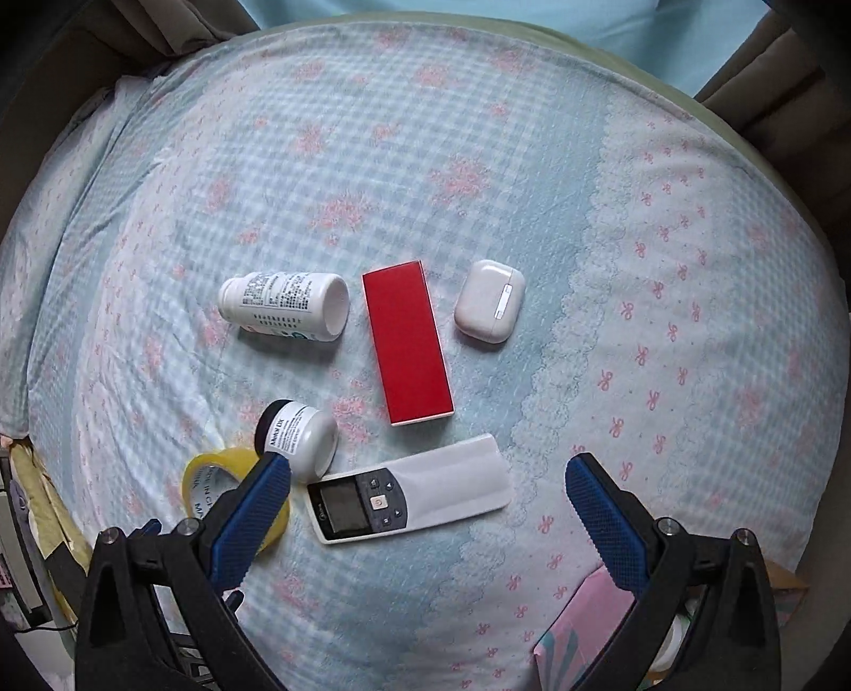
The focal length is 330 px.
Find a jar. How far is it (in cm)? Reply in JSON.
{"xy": [298, 436], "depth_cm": 20.0}
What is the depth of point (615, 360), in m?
0.227
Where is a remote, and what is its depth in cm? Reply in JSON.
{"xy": [410, 489], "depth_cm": 22.3}
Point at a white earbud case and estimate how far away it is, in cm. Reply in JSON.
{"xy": [490, 301], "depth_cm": 22.3}
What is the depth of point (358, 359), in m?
0.249
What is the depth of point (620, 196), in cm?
23.3
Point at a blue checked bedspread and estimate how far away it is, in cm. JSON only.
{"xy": [426, 160], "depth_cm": 25.2}
